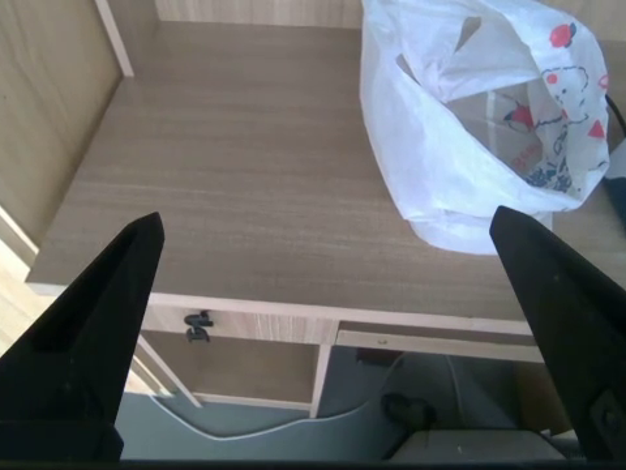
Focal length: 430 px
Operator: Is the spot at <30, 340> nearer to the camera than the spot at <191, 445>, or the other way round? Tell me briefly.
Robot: It's the spot at <30, 340>.
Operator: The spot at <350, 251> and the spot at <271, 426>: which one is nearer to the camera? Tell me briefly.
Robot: That's the spot at <350, 251>.
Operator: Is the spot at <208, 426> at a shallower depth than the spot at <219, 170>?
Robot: no
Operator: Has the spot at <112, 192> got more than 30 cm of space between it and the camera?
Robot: yes
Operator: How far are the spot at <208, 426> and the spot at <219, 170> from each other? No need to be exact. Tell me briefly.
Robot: Close to 74 cm.
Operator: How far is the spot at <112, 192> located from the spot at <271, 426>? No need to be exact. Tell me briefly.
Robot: Somewhere around 74 cm.
